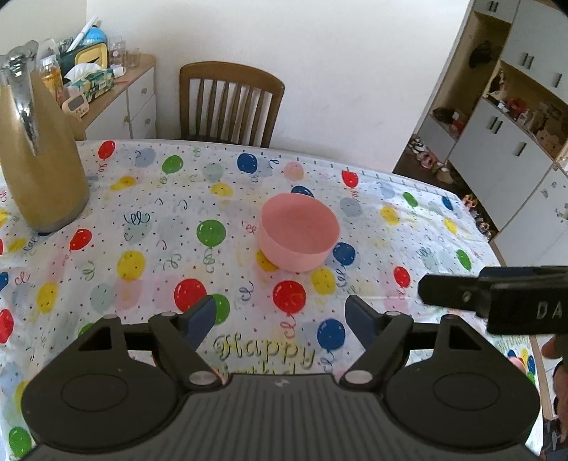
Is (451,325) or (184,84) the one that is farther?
(184,84)

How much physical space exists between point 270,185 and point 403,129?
1.098 meters

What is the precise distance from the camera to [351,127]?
3.934 feet

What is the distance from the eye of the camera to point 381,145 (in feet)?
4.227

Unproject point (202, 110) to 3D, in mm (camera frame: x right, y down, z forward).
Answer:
(-349, -562, 1057)

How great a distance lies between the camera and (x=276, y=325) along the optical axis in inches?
12.25

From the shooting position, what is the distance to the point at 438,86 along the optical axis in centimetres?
225.2

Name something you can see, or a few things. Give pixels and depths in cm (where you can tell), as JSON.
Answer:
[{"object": "round pink plastic bowl", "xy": [299, 237], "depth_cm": 38.5}, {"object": "gold jug", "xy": [38, 170]}, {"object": "balloon-print bench", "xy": [149, 248], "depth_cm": 34.0}]

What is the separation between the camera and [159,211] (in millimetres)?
383

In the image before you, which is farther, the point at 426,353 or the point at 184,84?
the point at 184,84

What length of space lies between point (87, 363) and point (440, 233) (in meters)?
0.604

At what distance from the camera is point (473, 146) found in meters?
1.927

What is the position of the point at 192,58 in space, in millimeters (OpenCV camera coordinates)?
(-366, -737, 879)

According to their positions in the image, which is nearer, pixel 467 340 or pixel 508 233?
pixel 467 340

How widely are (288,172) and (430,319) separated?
0.367 metres

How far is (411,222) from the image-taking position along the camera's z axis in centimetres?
50.2

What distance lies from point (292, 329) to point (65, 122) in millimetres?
444

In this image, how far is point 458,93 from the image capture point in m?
2.189
